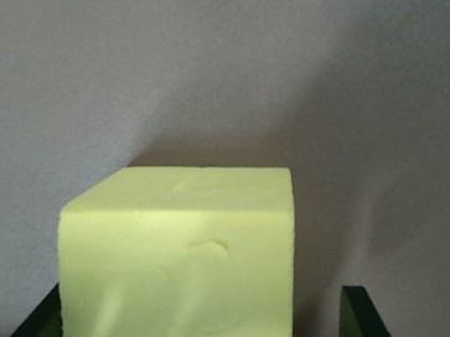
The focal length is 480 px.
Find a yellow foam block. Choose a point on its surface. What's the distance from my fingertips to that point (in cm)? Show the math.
Where the fingertips would meet: pixel (211, 313), depth ≈ 16.4 cm
Yellow foam block: pixel (176, 255), depth ≈ 12.2 cm
Ahead = object depth - fingertip depth = 12.2 - 16.4 = -4.2 cm
Right of the fingertips ≈ -0.6 cm
Down from the fingertips ≈ -3.1 cm
Total distance = sqrt(ahead^2 + right^2 + down^2) = sqrt((-4.2)^2 + (-0.6)^2 + (-3.1)^2) = 5.3 cm
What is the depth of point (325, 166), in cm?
17.8
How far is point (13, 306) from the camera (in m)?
0.195
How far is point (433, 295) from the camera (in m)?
0.182
